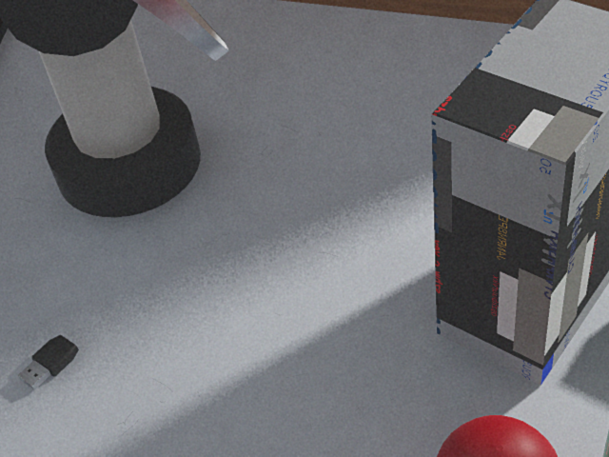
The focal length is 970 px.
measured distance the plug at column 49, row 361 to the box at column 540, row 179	11 inches
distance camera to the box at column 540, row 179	15 inches
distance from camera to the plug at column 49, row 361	21 inches
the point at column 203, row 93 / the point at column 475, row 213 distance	12 inches
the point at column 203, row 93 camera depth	27 inches
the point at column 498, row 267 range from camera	17 inches
